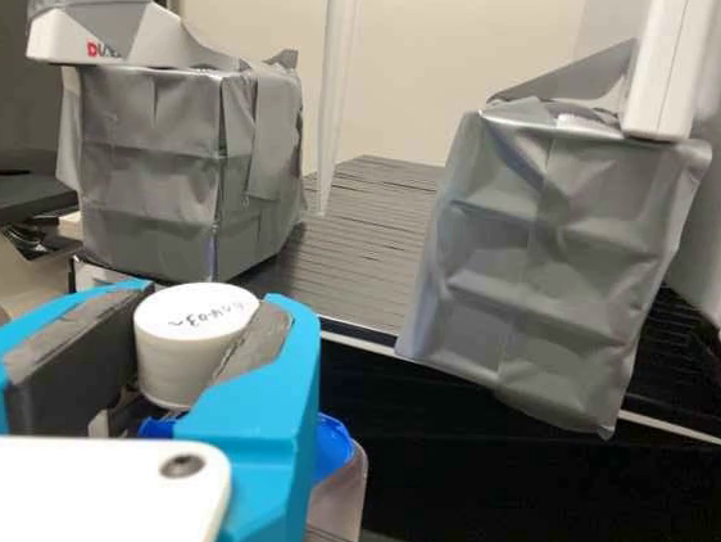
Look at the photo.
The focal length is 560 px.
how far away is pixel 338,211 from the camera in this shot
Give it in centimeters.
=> Looks like 49.3 cm.
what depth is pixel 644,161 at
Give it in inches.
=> Estimated at 7.5 in.
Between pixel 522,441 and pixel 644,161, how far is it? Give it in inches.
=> That's roughly 12.0 in.
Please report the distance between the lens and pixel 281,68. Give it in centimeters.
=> Approximately 39.0 cm.
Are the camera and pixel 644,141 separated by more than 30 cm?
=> no
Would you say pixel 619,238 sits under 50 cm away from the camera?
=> yes
